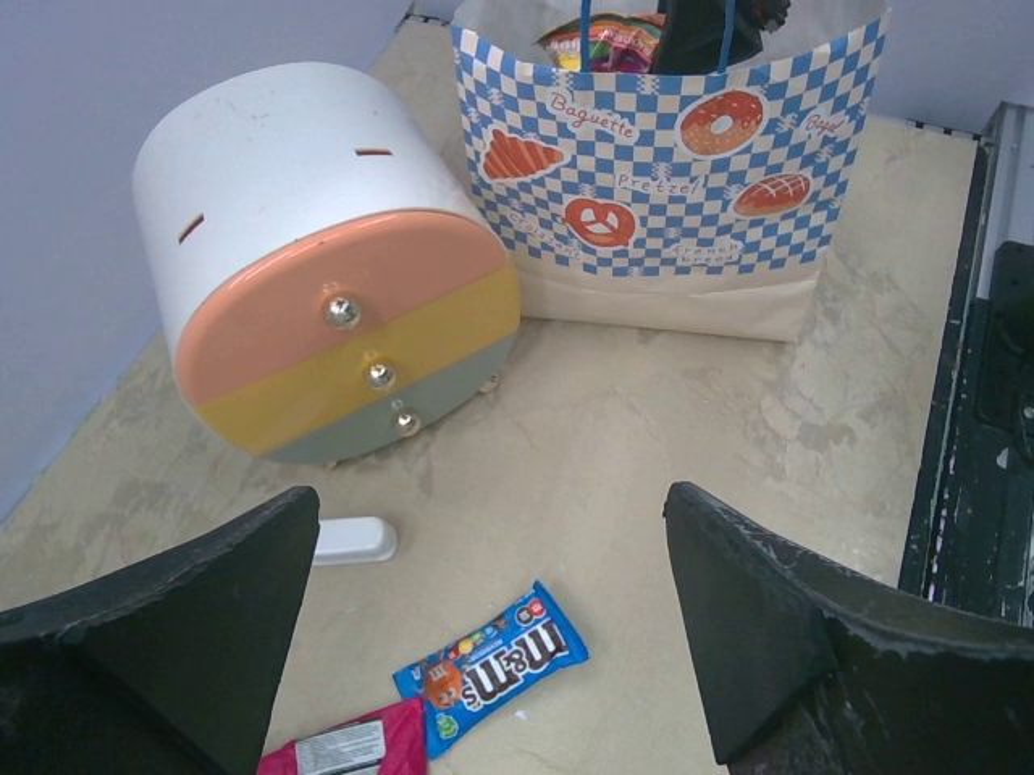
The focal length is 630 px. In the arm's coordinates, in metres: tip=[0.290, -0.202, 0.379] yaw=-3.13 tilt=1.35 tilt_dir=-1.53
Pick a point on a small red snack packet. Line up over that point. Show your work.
Small red snack packet: at (382, 741)
Where the gripper would land: (561, 663)
Offset right in the image ≈ -0.128 m
Offset up in the image ≈ -0.049 m
Image right, in the arm's axes = (cos(yaw), sin(yaw)) = (cos(-3.13), sin(-3.13)) = (-1.000, -0.012)
Image up, in the arm's axes = (-sin(yaw), cos(yaw)) = (0.012, -1.000)
Move = offset right × image right + offset up × image up = -0.128 × (-1.000, -0.012) + (-0.049) × (0.012, -1.000) = (0.127, 0.051) m
Goal = tip + move = (0.290, -0.202) + (0.127, 0.051) = (0.417, -0.151) m
Length of the move = √(0.127² + 0.051²) = 0.137 m
Lined up before moving (within 0.02 m)? 0.137 ≥ 0.02, so no
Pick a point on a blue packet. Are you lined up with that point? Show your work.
Blue packet: at (464, 682)
Where the gripper would land: (561, 663)
Offset right in the image ≈ -0.069 m
Offset up in the image ≈ -0.011 m
Image right, in the arm's axes = (cos(yaw), sin(yaw)) = (cos(-3.13), sin(-3.13)) = (-1.000, -0.012)
Image up, in the arm's axes = (-sin(yaw), cos(yaw)) = (0.012, -1.000)
Move = offset right × image right + offset up × image up = -0.069 × (-1.000, -0.012) + (-0.011) × (0.012, -1.000) = (0.069, 0.012) m
Goal = tip + move = (0.290, -0.202) + (0.069, 0.012) = (0.359, -0.190) m
Length of the move = √(0.069² + 0.012²) = 0.070 m
Lined up (within 0.02 m)? 0.070 ≥ 0.02, so no
